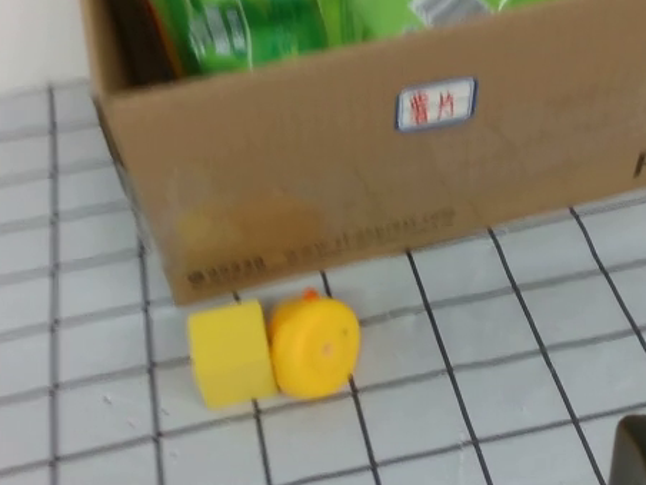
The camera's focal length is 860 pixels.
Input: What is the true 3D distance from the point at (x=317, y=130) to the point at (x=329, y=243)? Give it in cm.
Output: 8.5 cm
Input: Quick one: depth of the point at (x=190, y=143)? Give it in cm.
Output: 36.8 cm
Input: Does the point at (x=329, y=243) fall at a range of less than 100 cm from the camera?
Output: yes
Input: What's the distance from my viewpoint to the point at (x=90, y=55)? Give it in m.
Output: 0.364 m
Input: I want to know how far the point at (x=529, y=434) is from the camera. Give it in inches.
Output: 15.8 in
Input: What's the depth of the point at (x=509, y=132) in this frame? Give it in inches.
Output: 16.4 in
